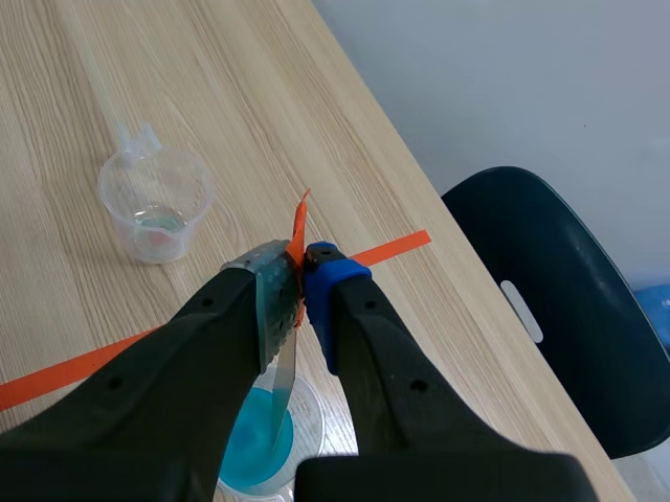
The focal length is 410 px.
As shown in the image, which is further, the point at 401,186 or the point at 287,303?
the point at 401,186

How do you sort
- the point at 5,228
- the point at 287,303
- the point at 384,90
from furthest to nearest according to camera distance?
the point at 384,90
the point at 5,228
the point at 287,303

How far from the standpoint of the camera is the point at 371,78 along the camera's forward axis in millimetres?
975

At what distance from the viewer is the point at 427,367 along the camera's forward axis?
0.230 ft

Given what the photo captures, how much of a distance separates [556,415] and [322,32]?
67.9 cm

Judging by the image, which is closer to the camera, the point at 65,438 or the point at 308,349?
the point at 65,438

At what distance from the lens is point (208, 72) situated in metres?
0.553

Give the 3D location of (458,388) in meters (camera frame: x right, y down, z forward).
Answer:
(0.139, 0.166, 0.486)

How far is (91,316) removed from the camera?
368mm

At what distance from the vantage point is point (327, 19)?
863mm

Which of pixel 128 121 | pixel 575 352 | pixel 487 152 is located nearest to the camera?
pixel 128 121

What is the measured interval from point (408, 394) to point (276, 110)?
559mm

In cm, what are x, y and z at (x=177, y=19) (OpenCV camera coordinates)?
(-23.3, -32.6, 57.4)

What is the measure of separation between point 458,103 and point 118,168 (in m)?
0.861

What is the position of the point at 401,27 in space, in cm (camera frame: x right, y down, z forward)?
(12.8, -47.2, 86.6)

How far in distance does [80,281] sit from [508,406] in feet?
1.620

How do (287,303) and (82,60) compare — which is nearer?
(287,303)

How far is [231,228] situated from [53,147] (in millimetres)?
200

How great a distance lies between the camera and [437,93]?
0.992m

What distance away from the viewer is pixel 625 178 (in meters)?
1.159

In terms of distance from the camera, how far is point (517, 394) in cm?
51.4

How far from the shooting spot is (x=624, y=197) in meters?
1.222

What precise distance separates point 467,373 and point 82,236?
1.481 ft
